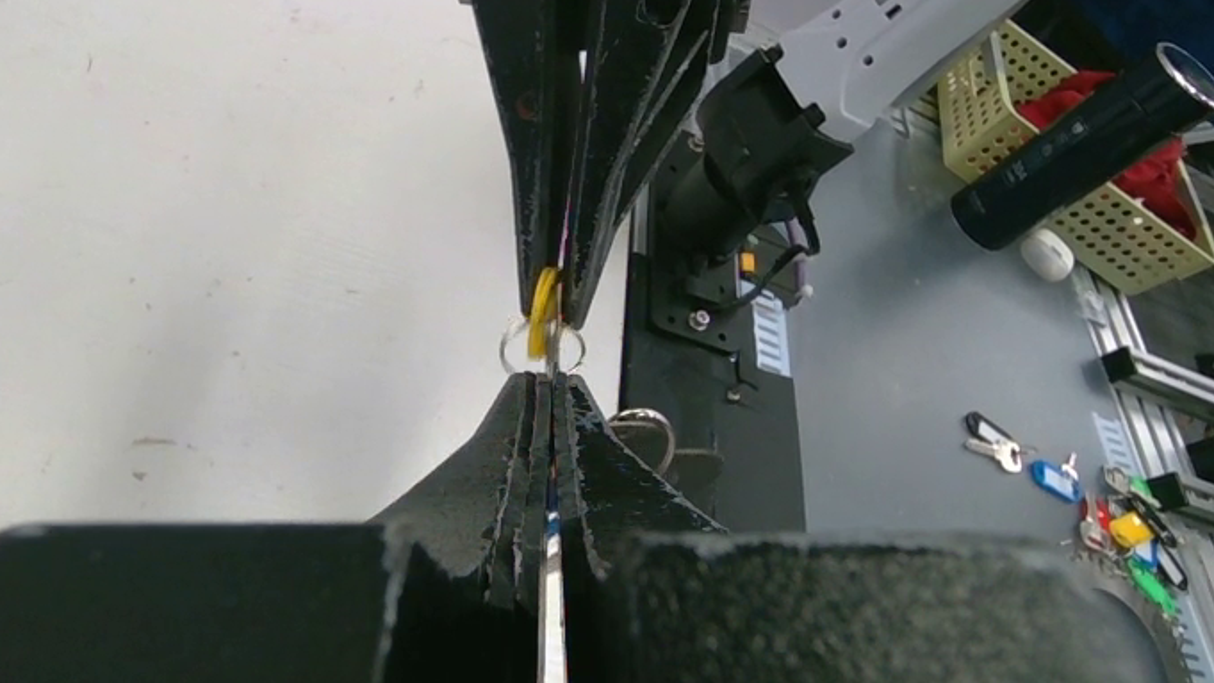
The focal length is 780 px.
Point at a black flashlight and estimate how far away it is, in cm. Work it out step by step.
Pixel: (1090, 145)
Edges: (1065, 115), (1106, 182)
Span in the image = √((1106 - 1065)² + (182 - 115)²) = 79 px
Real span ≈ 6.7 cm
Depth = focal length · real span / span in the image = 780 · 6.7 / 79 = 66.2 cm
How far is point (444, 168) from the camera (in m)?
0.509
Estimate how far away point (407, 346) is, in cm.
43.1
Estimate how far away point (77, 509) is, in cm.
32.6
